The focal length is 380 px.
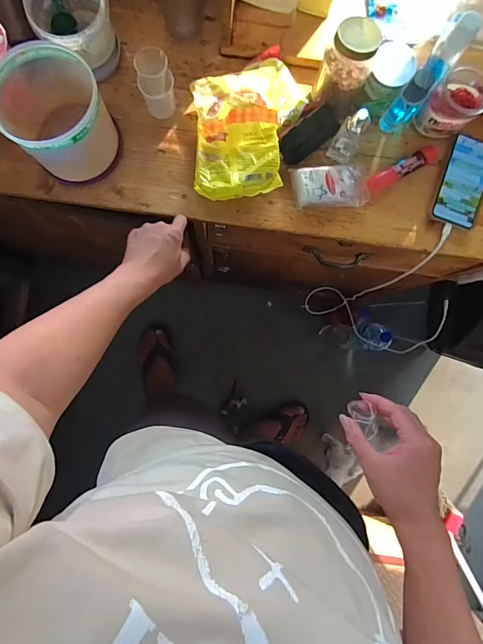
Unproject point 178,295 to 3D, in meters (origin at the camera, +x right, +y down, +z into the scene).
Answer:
(-0.232, -0.100, 1.358)

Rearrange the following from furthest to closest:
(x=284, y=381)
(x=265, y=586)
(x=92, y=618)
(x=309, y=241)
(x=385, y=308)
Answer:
(x=284, y=381)
(x=385, y=308)
(x=309, y=241)
(x=265, y=586)
(x=92, y=618)

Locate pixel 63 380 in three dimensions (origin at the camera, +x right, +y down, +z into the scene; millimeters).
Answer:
(-175, 56, 369)

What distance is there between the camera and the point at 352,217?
62.0cm

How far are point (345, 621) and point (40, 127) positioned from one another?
0.702 metres

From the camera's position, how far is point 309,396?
1.395m

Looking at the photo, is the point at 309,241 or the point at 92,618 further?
the point at 309,241

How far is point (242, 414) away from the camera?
54.68 inches

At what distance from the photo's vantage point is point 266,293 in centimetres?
144.8

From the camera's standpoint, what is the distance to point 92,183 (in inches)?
23.59

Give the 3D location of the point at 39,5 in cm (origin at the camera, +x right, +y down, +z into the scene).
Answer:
(-31.1, -48.8, 53.4)

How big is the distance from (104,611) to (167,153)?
598mm

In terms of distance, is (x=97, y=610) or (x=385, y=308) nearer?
(x=97, y=610)

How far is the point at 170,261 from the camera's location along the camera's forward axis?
54.4 centimetres

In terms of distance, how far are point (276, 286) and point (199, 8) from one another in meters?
0.949

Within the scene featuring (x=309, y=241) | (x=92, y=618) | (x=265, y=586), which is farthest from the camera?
(x=309, y=241)

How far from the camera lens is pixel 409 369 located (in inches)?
58.19

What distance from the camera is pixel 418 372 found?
1.479 metres

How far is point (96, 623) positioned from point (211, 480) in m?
0.180

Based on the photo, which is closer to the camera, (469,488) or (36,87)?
(36,87)

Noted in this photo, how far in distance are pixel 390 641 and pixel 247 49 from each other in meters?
0.779

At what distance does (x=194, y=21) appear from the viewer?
0.589 metres

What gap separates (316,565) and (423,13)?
0.814 m
